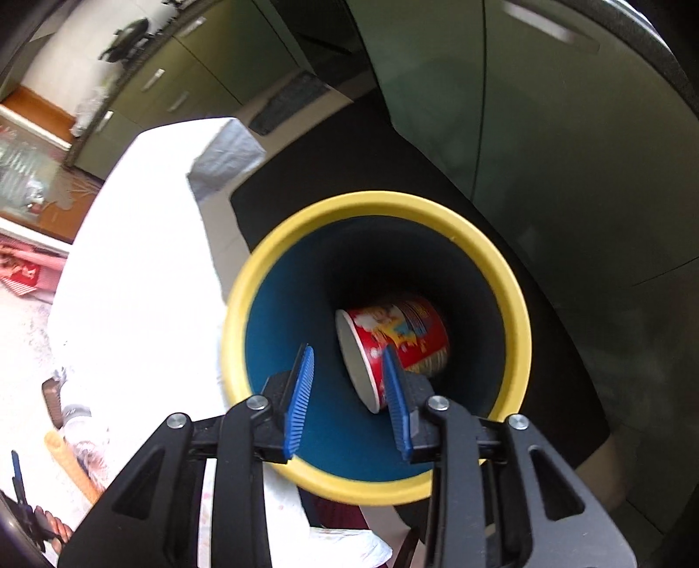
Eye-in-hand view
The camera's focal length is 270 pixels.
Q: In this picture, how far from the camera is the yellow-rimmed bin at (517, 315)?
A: ~14.3 centimeters
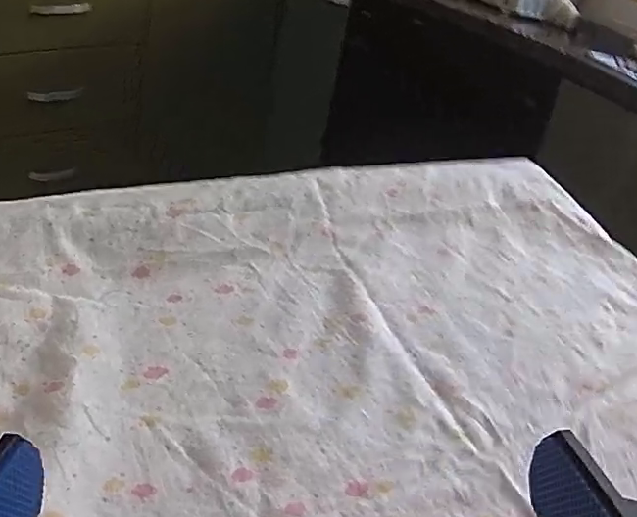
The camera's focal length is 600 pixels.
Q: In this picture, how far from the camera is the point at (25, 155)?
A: ~138.9 centimeters
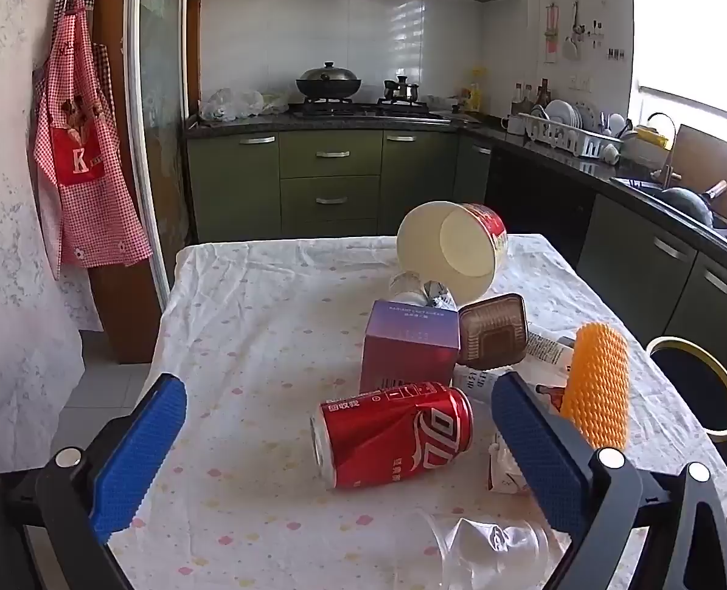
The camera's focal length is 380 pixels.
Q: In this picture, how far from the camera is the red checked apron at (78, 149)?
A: ~73.1 centimeters
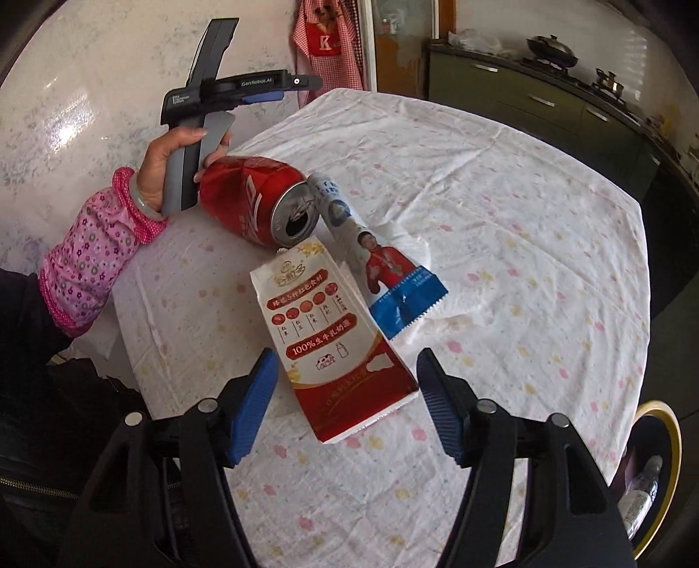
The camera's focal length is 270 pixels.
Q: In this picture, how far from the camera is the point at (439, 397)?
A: ~9.0 centimeters
